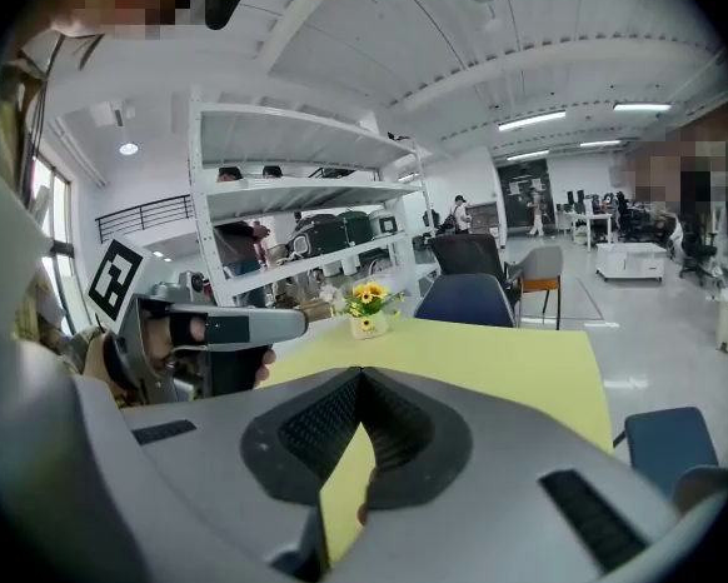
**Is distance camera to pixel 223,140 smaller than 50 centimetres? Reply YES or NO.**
NO

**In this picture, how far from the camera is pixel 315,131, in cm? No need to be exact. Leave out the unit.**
99

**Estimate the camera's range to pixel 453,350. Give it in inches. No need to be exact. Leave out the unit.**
18

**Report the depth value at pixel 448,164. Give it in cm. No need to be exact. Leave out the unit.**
439

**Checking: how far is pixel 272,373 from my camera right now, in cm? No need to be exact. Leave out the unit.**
54

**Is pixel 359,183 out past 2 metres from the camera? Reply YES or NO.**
NO

